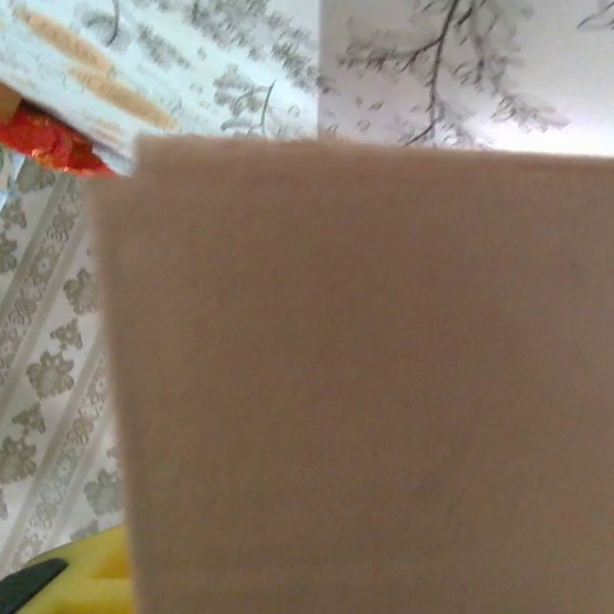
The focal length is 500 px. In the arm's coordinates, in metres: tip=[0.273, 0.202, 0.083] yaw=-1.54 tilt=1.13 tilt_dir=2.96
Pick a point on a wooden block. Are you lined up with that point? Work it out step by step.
Wooden block: at (385, 352)
Spot straight below the gripper: (544, 125)
Gap right in the picture: about -0.013 m
Gap up in the picture: about 0.046 m, ignoring height (the point only appears below the landing spot because of the viewpoint)
Picture right, in the arm's axes = (cos(yaw), sin(yaw)) = (cos(-1.54), sin(-1.54)) = (0.031, -1.000)
Picture up, in the arm's axes = (-sin(yaw), cos(yaw)) = (1.000, 0.031)
Move = gap right * picture right + gap up * picture up = -0.013 * (0.031, -1.000) + 0.046 * (1.000, 0.031) = (0.046, 0.014) m
New position = tip + move = (0.273, 0.202) + (0.046, 0.014) = (0.319, 0.216) m
Length of the move = sqrt(0.046^2 + 0.014^2) = 0.048 m
Lined up (within 0.02 m)? 0.048 >= 0.02, so no
